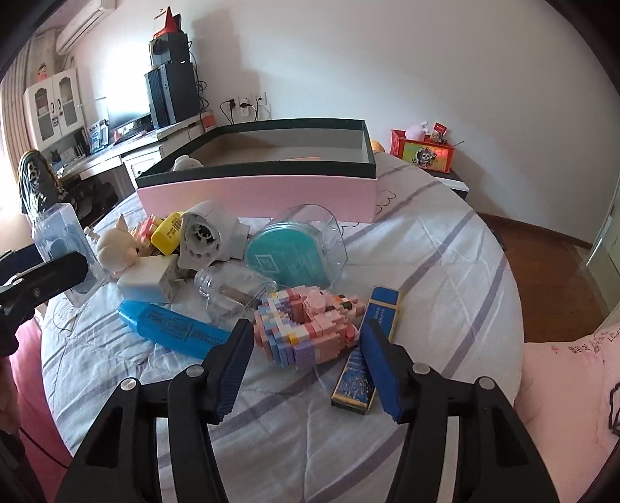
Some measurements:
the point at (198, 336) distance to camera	13.1 centimetres
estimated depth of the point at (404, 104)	104.1 centimetres
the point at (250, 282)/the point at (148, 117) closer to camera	The point at (250, 282)
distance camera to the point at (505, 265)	16.9 centimetres
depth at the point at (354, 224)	22.0 centimetres
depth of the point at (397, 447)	8.6 centimetres
